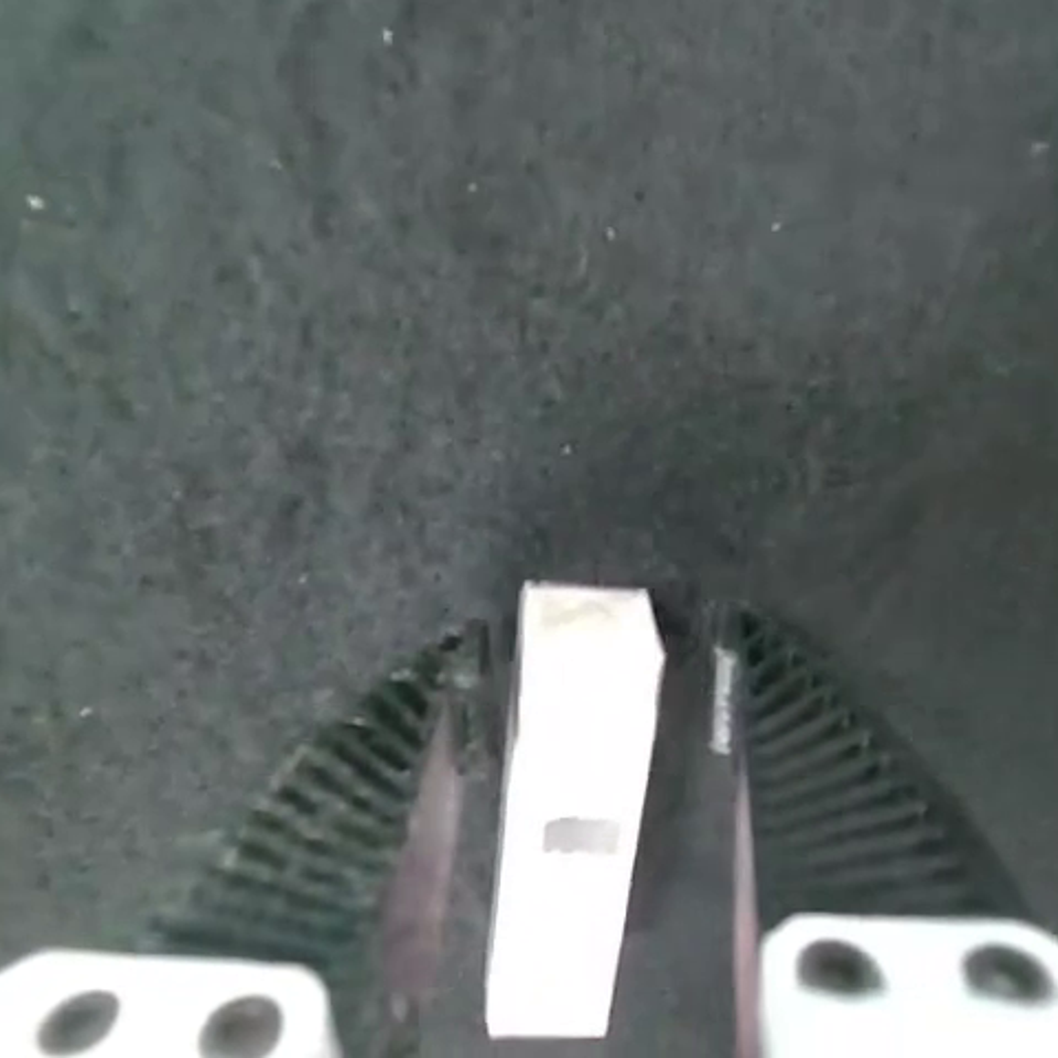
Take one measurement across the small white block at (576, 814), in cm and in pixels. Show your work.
Physical size ≈ 1.7 cm
Endpoints: (502, 807), (641, 821)
Size in pixels = sqrt((641 - 502)^2 + (821 - 807)^2) = 140 px
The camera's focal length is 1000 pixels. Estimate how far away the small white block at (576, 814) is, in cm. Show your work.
Distance = focal length * physical size / size in pixels = 1000 * 1.7 / 140 = 12.1 cm
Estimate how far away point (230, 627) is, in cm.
12.5
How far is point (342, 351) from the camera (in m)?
0.112
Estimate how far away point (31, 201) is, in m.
0.105
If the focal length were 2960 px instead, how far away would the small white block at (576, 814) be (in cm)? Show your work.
Distance = focal length * physical size / size in pixels = 2960 * 1.7 / 140 = 35.9 cm
